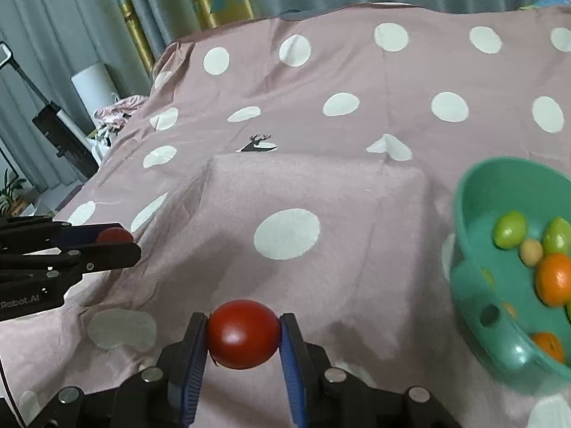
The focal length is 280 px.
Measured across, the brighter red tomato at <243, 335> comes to 2.9 centimeters.
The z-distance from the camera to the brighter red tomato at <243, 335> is 10.4 centimeters.
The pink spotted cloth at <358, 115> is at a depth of 40.2 centimeters.
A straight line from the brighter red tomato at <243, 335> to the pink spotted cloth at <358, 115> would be 43.5 centimeters long.
